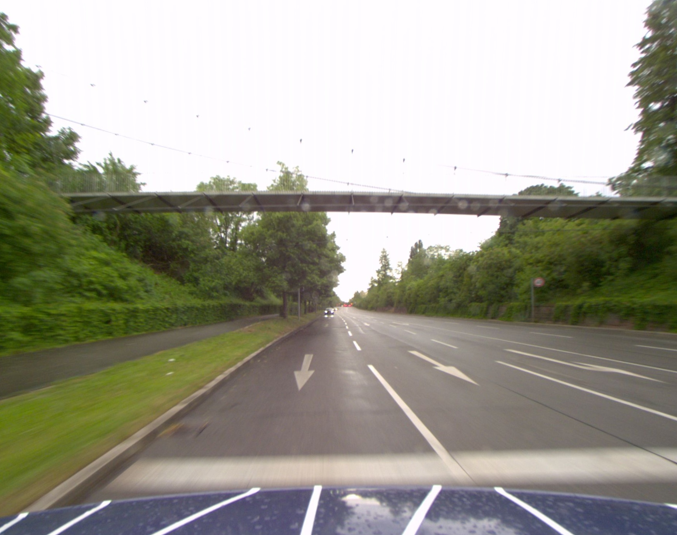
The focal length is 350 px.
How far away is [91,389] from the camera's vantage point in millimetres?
5970

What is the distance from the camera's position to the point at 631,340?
15.1 meters

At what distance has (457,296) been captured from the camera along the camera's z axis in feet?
125

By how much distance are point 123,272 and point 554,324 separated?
25059 millimetres

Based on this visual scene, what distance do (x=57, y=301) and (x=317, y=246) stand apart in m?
16.6

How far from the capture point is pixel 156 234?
26.8 meters

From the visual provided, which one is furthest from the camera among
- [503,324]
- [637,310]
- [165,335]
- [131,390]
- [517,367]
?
[503,324]

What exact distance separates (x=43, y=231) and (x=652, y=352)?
1922cm

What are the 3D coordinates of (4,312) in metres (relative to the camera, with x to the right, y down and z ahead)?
(-9.00, 1.20, 8.86)

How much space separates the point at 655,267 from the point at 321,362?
68.9 feet

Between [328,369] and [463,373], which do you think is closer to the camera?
[463,373]

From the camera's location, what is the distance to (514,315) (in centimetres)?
2698

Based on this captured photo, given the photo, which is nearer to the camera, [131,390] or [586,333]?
[131,390]

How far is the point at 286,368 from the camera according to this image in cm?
948

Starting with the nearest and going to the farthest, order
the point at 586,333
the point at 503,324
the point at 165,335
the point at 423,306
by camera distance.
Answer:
the point at 165,335, the point at 586,333, the point at 503,324, the point at 423,306

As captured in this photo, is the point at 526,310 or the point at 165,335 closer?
the point at 165,335

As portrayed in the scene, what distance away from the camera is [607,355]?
11.2 m

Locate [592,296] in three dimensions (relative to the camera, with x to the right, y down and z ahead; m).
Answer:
(14.77, 1.79, 21.54)

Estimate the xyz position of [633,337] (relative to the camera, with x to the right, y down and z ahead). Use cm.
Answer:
(1303, 319, 1622)

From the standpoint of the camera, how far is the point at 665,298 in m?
16.6

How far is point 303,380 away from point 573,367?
703 centimetres

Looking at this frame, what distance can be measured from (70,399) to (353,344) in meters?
10.8

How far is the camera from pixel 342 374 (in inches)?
342
